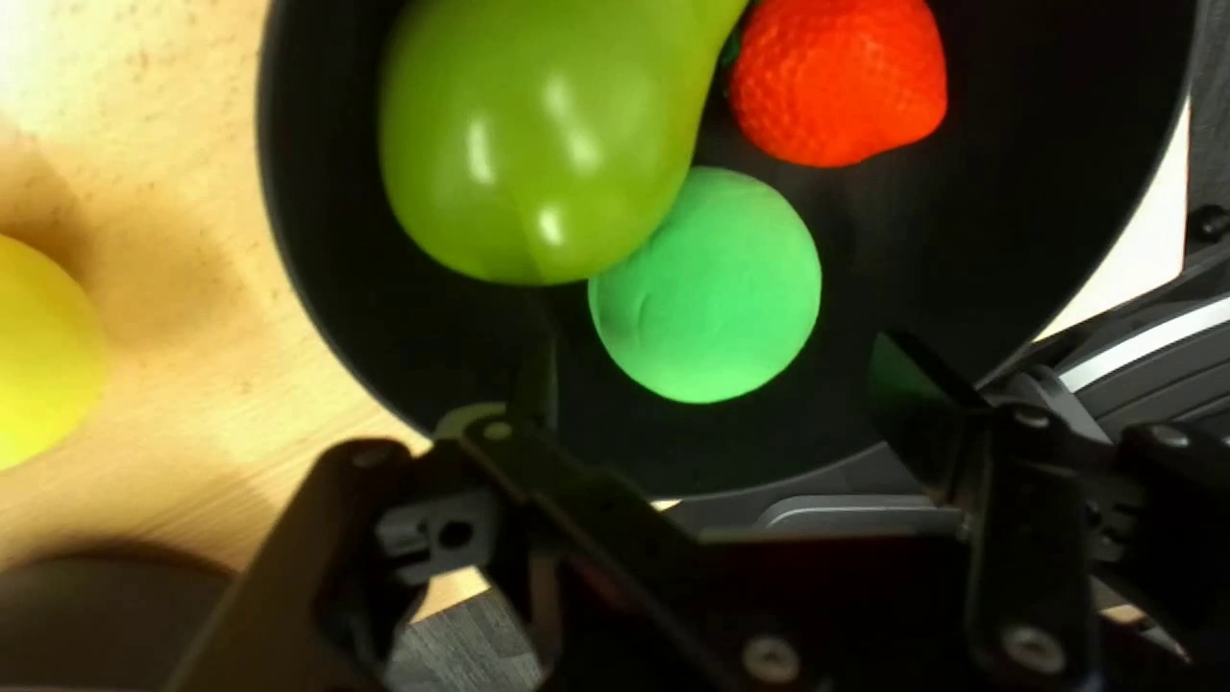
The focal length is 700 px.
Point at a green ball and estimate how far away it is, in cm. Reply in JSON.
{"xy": [704, 286], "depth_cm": 15.9}
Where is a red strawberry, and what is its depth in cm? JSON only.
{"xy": [837, 83], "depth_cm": 14.4}
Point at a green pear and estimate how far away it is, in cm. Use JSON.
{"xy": [539, 145], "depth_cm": 12.4}
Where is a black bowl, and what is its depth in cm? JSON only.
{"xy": [991, 193], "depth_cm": 17.7}
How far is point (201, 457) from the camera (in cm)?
24.3
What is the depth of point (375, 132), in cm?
14.2
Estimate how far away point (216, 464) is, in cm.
24.6
